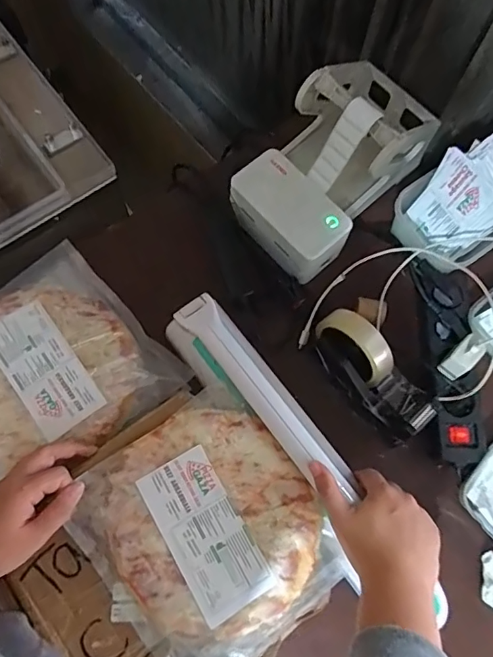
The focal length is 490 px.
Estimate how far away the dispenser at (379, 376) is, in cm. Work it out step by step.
Edges: (326, 316), (416, 434)
Real span: about 17.3 cm
Span in the image = sqrt((416 - 326)^2 + (434 - 316)^2) = 148 px
Distance = focal length * real span / span in the image = 490 * 17.3 / 148 = 57.3 cm
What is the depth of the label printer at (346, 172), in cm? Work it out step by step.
Edges: (396, 83), (256, 241)
Real span: about 26.5 cm
Span in the image = sqrt((396 - 256)^2 + (241 - 83)^2) = 211 px
Distance = focal length * real span / span in the image = 490 * 26.5 / 211 = 61.5 cm
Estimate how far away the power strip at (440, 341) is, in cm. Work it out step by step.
Edges: (423, 260), (460, 474)
Real span: about 26.1 cm
Span in the image = sqrt((460 - 423)^2 + (474 - 260)^2) = 217 px
Distance = focal length * real span / span in the image = 490 * 26.1 / 217 = 58.9 cm
